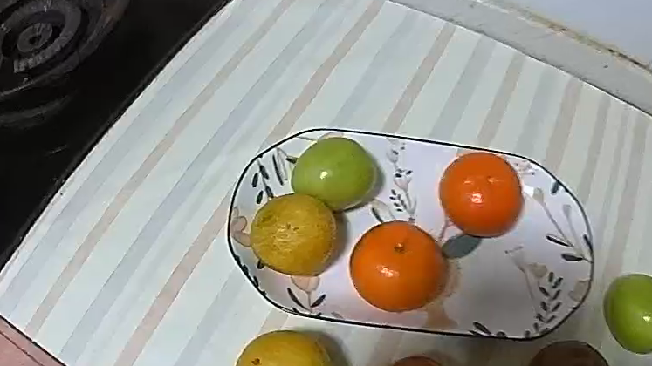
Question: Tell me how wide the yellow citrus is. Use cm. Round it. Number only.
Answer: 6

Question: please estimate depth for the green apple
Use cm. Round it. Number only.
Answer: 34

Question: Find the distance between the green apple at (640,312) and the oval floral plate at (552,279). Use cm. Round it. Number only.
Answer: 7

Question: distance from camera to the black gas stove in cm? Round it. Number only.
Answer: 44

